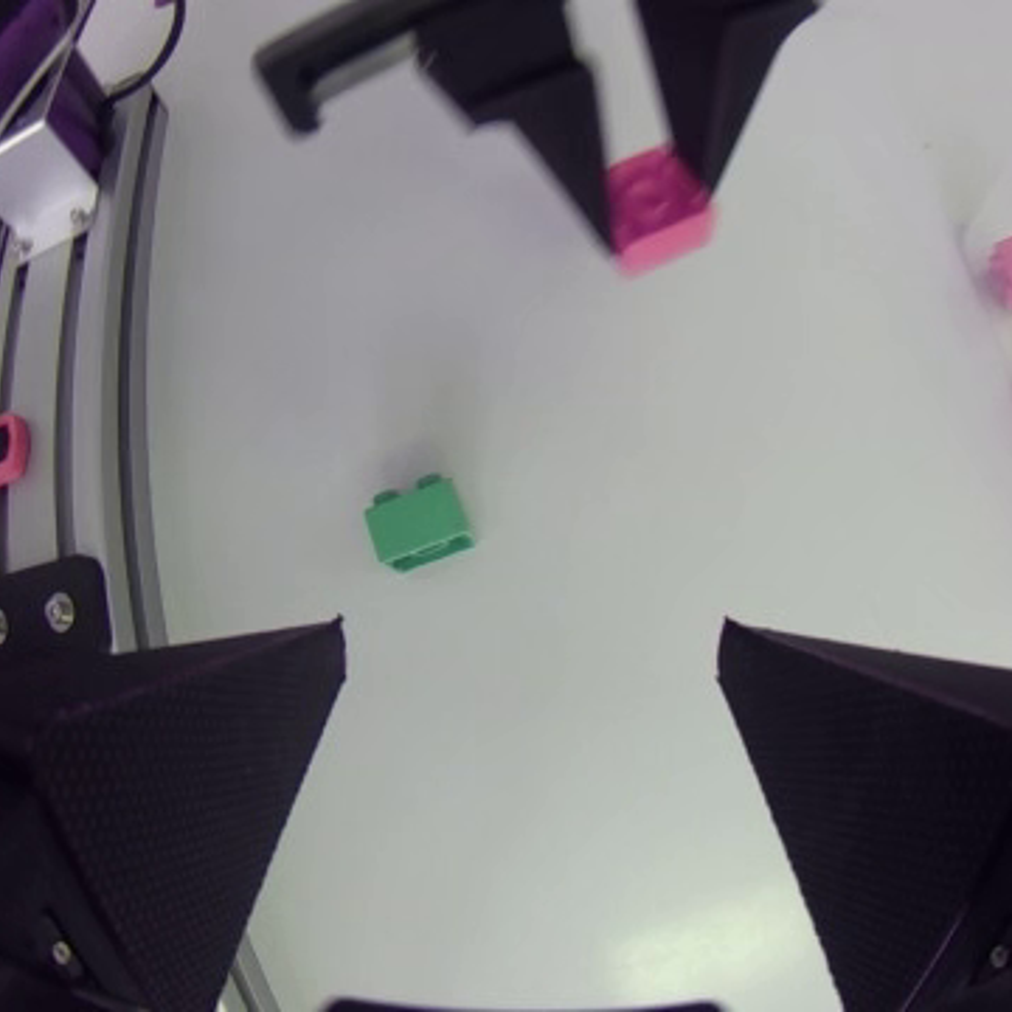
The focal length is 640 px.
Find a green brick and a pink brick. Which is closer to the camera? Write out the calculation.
Green brick: at (417, 524), depth ≈ 20.5 cm
Pink brick: at (662, 212), depth ≈ 18.3 cm
Compare the depths: 18.3 < 20.5
Closer: pink brick
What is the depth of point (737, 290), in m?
0.26
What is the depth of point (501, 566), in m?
0.23
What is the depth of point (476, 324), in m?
0.26
